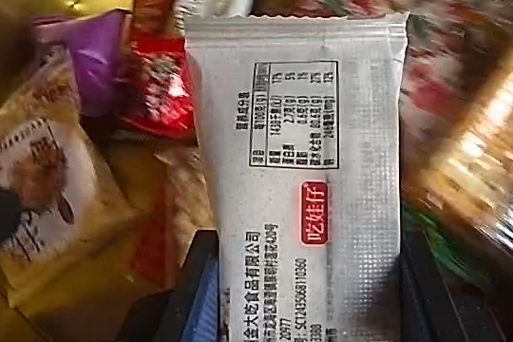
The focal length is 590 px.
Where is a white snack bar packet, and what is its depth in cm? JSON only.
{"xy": [297, 102], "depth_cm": 12.0}
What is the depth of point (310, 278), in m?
0.109
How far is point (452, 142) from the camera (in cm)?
16.9
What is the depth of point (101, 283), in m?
0.215
